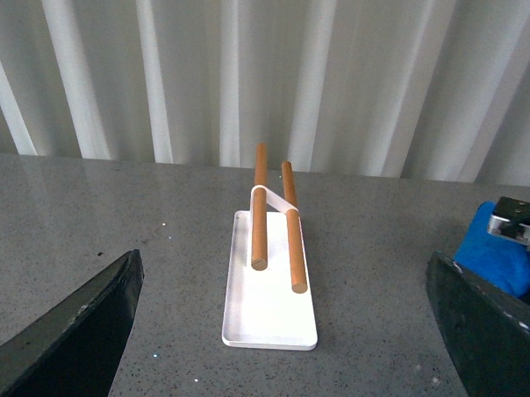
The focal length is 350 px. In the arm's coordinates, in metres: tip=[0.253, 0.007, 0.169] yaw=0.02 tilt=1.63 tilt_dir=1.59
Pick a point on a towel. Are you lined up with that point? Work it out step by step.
Towel: at (497, 258)
Spot straight below the gripper: below the picture
Error right in the picture ~ 0.284 m
Error up in the picture ~ 0.240 m
Picture right, in the arm's axes = (cos(yaw), sin(yaw)) = (cos(0.02), sin(0.02)) = (1.000, 0.020)
Picture up, in the arm's axes = (-sin(yaw), cos(yaw)) = (-0.020, 1.000)
Move = error right * picture right + error up * picture up = 0.284 * (1.000, 0.020) + 0.240 * (-0.020, 1.000) = (0.279, 0.246) m
Target = tip + move = (0.253, 0.007) + (0.279, 0.246) = (0.532, 0.253) m
Distance to move = sqrt(0.279**2 + 0.246**2) = 0.372 m
Lined up (within 0.02 m)? 0.372 >= 0.02, so no
